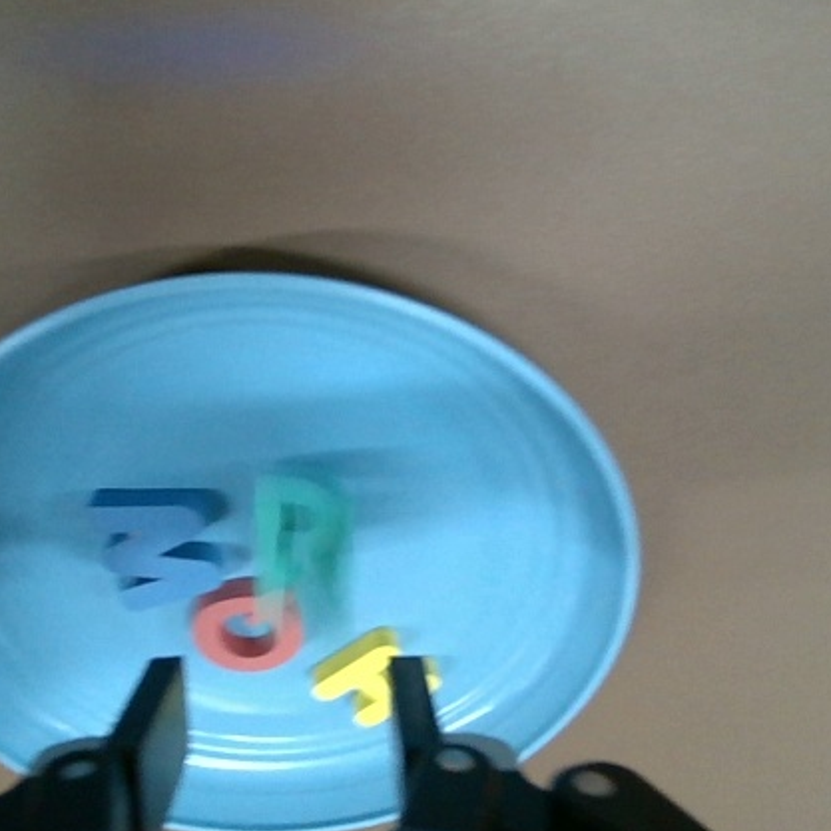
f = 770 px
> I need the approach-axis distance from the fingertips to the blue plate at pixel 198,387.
3.2 cm.
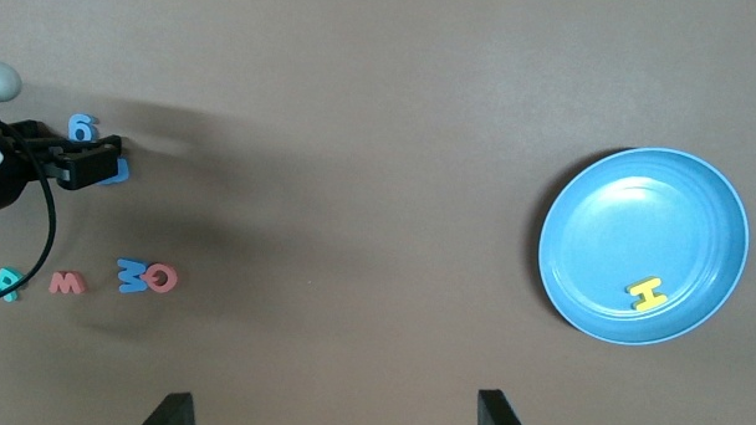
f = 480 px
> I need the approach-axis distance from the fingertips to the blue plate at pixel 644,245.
31.6 cm.
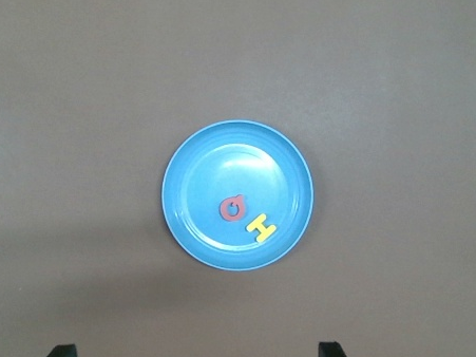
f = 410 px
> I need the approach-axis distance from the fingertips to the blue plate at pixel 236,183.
39.1 cm.
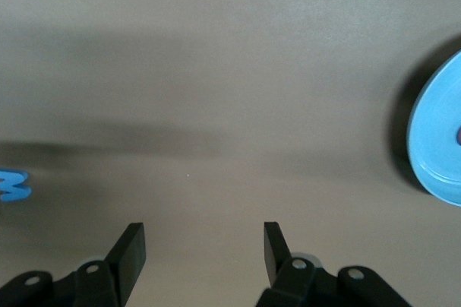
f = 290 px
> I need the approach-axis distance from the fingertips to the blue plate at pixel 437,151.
15.9 cm.
